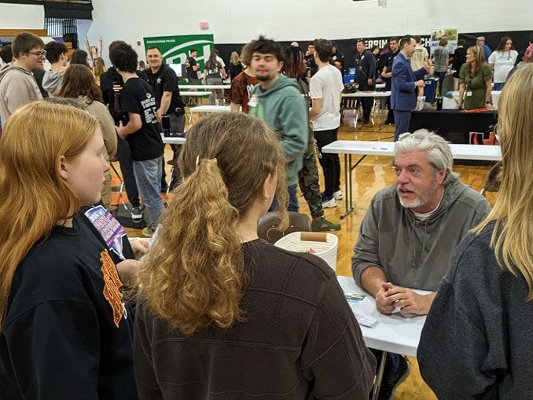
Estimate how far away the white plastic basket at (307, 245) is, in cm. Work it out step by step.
Opposite edges: (274, 243), (336, 269)
Actual span ~ 28.6 cm
Span in pixels = sqrt((336 - 274)**2 + (269 - 243)**2) = 67 px
Focal length ~ 470 px
Depth = focal length * actual span / span in pixels = 470 * 28.6 / 67 = 200.6 cm
